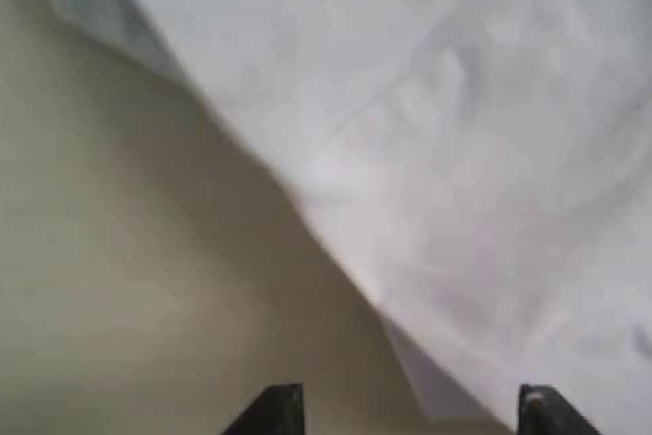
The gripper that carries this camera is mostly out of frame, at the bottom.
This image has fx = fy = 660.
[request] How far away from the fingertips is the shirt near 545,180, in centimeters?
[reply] That's about 6.8 cm.
